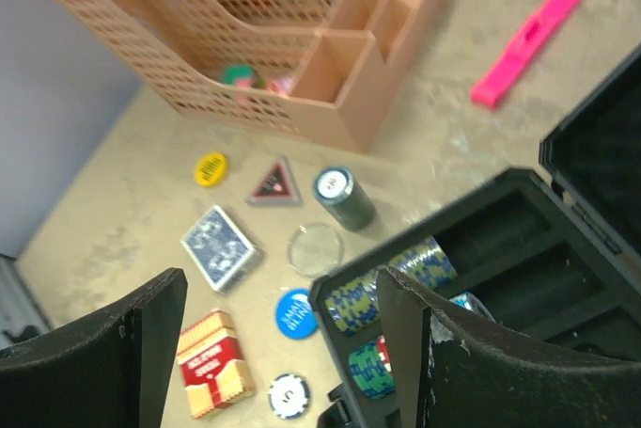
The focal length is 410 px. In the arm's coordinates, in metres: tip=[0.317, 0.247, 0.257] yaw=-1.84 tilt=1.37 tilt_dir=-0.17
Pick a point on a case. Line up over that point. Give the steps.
Case: at (560, 248)
Spot straight below the gripper: (412, 362)
Gap right in the picture ~ 0.122 m
Gap up in the picture ~ 0.065 m
Picture right, in the arm's axes = (cos(yaw), sin(yaw)) = (cos(-1.84), sin(-1.84)) = (-0.266, -0.964)
Picture up, in the arm's axes = (-sin(yaw), cos(yaw)) = (0.964, -0.266)
Move = gap right * picture right + gap up * picture up = 0.122 * (-0.266, -0.964) + 0.065 * (0.964, -0.266) = (0.030, -0.135) m
Goal = tip + move = (0.317, 0.247) + (0.030, -0.135) = (0.347, 0.112) m
Distance to move = sqrt(0.030**2 + (-0.135)**2) = 0.138 m
Lined up before moving (within 0.02 m)? 0.138 >= 0.02, so no
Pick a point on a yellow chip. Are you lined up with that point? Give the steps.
Yellow chip: at (211, 166)
Spot straight below the gripper: (412, 362)
Gap right in the picture ~ -0.223 m
Gap up in the picture ~ 0.262 m
Picture right, in the arm's axes = (cos(yaw), sin(yaw)) = (cos(-1.84), sin(-1.84)) = (-0.266, -0.964)
Picture up, in the arm's axes = (-sin(yaw), cos(yaw)) = (0.964, -0.266)
Move = gap right * picture right + gap up * picture up = -0.223 * (-0.266, -0.964) + 0.262 * (0.964, -0.266) = (0.312, 0.145) m
Goal = tip + move = (0.317, 0.247) + (0.312, 0.145) = (0.629, 0.392) m
Distance to move = sqrt(0.312**2 + 0.145**2) = 0.344 m
Lined up (within 0.02 m)? 0.344 >= 0.02, so no
